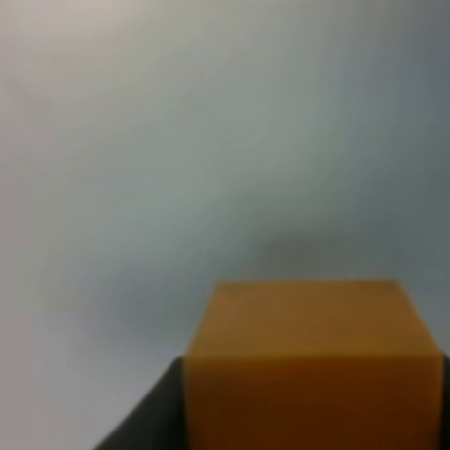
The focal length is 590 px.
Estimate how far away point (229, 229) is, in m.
0.16
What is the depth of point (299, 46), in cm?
14.0
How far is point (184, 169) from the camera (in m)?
0.15
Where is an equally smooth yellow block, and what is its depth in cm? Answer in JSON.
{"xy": [310, 374], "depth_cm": 9.3}
